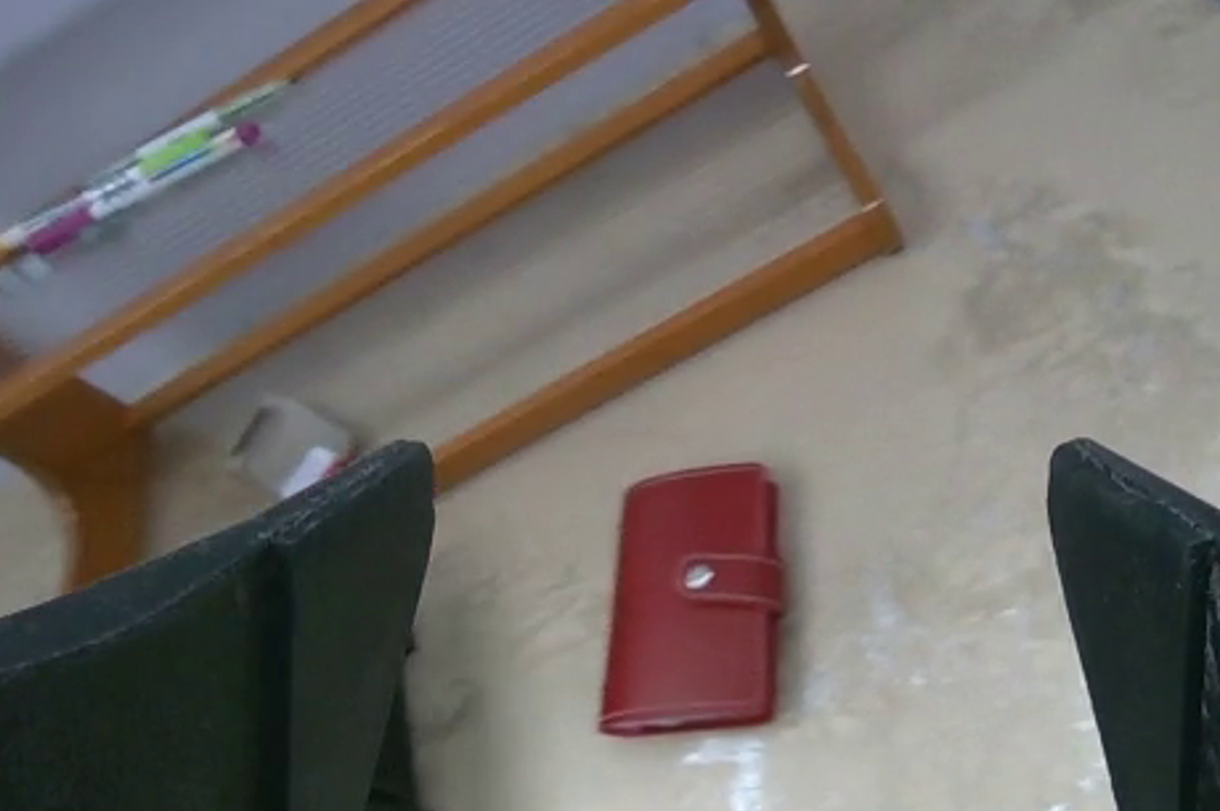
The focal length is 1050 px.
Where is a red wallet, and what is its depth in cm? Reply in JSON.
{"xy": [696, 597], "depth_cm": 40.8}
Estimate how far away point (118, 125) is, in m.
0.562
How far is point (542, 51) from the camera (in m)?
0.436
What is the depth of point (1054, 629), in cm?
37.0
